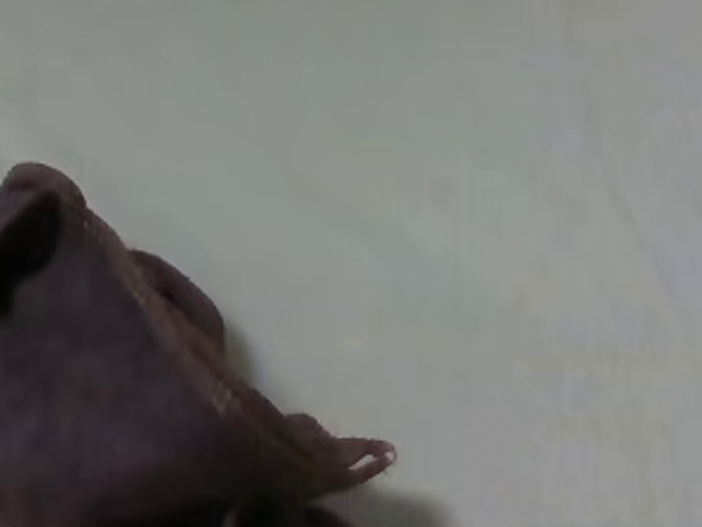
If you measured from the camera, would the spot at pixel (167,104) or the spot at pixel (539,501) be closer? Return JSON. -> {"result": "spot at pixel (539,501)"}
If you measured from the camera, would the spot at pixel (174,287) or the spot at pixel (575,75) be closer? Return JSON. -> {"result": "spot at pixel (174,287)"}
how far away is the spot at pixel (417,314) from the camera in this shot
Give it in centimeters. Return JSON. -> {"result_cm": 45.2}
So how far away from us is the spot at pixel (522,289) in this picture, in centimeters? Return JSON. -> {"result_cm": 46.0}
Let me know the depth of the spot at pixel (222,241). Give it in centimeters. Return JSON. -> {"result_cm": 46.3}
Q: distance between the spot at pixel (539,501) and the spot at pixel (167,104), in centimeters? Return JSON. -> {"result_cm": 18.2}
